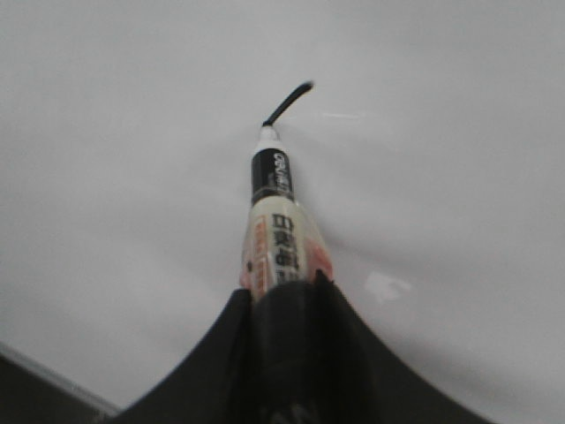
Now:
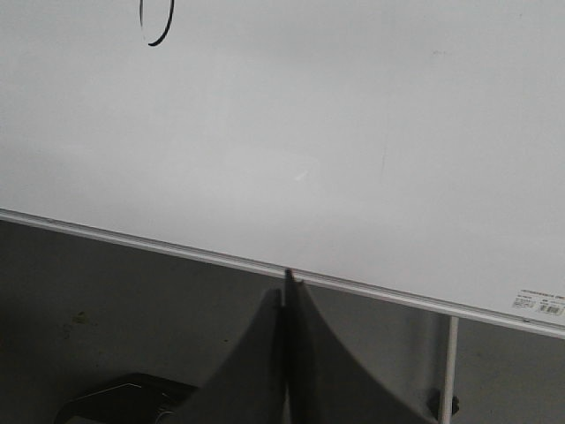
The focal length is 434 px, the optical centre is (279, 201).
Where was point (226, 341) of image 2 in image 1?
out of view
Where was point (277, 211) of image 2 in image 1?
out of view
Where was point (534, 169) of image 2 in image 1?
out of view
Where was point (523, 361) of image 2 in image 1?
out of view
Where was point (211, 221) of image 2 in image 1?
out of view
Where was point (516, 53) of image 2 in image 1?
out of view
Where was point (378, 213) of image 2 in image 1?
out of view
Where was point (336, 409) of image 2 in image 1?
on the gripper
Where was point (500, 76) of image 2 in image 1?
out of view
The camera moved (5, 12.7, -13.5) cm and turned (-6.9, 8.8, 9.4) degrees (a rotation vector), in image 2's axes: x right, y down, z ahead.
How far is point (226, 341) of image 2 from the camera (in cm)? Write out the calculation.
In image 1: out of view, so can't triangulate
Depth: about 106.7 cm
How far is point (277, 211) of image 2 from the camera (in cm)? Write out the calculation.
In image 1: out of view, so can't triangulate
Depth: about 42.5 cm
